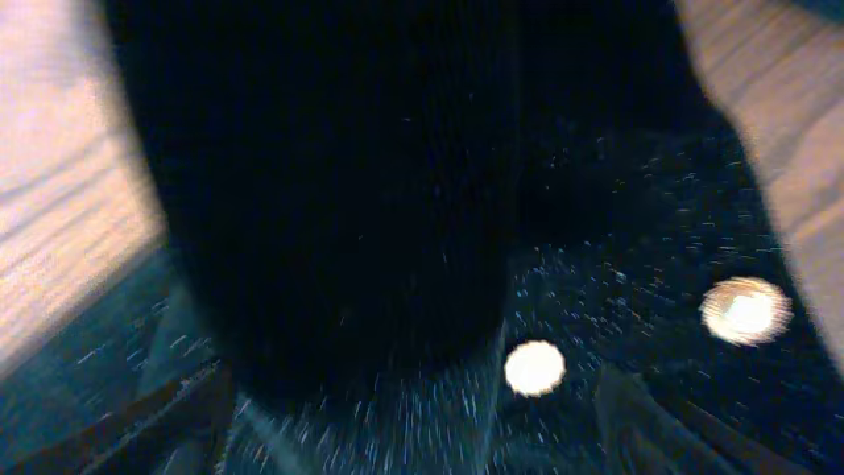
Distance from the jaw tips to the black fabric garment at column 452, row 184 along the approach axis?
3.7 in

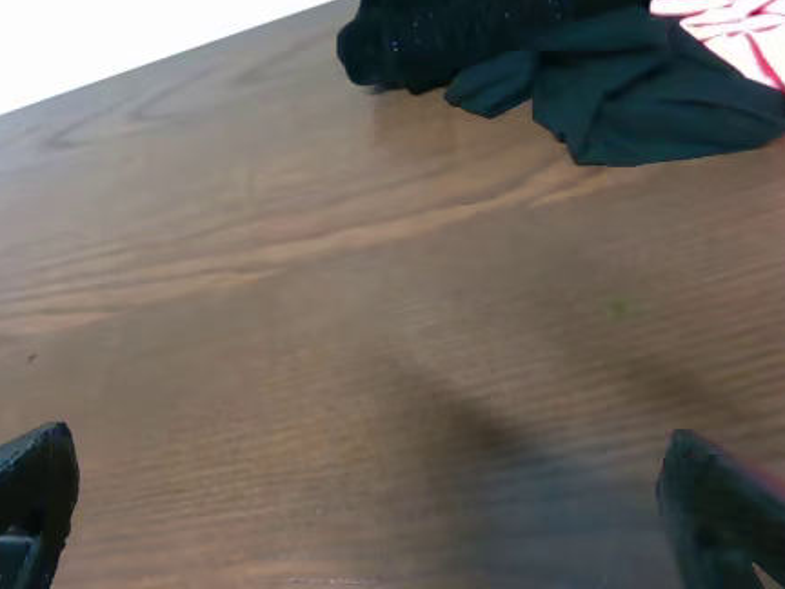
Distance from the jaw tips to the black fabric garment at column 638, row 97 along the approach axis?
10.2 in

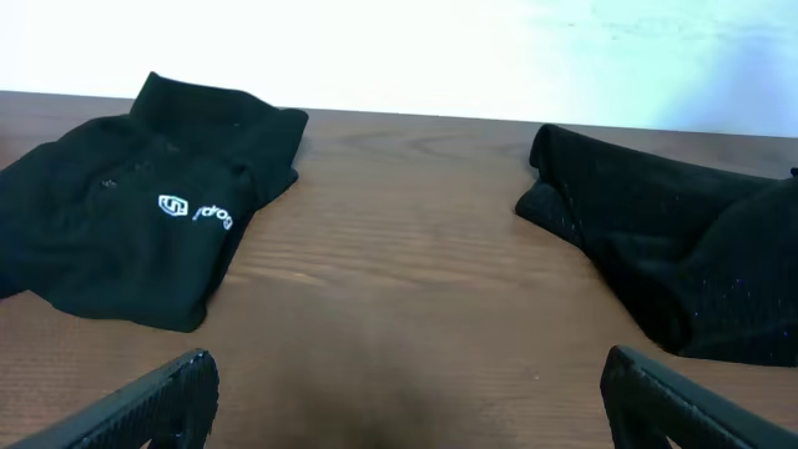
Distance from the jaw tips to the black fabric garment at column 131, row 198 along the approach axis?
9.0 in

